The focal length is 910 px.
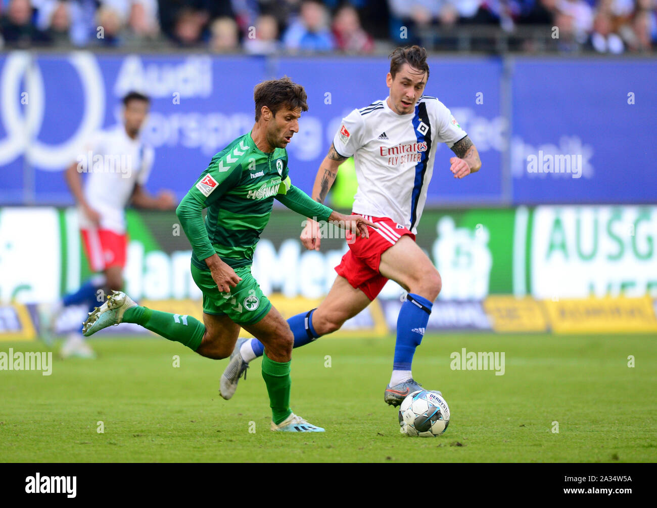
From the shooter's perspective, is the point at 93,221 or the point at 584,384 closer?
the point at 584,384

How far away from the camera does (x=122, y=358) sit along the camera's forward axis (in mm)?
11320

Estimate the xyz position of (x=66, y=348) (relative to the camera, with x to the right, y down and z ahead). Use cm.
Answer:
(-329, 119, 1146)

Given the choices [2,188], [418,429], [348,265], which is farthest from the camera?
[2,188]

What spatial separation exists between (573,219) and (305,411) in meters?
7.53

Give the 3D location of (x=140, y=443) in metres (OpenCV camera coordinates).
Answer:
(-1.13, 1.14, 5.49)

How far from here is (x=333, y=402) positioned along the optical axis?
7691mm

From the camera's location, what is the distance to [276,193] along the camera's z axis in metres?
6.17

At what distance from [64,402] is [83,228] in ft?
15.8

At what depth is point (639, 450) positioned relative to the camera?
17.2 ft

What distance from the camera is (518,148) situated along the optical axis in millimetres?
16500

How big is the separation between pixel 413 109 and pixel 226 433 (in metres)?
2.78

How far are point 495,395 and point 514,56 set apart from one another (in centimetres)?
955

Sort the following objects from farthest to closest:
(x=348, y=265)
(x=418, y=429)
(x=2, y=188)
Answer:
(x=2, y=188)
(x=348, y=265)
(x=418, y=429)

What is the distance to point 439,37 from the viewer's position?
1662cm

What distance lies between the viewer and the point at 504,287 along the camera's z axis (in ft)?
43.7

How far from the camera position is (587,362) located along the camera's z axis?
1066 cm

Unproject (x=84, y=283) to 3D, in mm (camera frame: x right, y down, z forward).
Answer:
(-3318, 395, 12414)

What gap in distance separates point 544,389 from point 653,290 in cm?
568

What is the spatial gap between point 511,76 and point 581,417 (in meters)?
10.7

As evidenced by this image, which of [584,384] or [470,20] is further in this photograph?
[470,20]

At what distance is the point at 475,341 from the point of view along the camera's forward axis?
12453 mm

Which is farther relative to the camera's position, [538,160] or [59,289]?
[538,160]
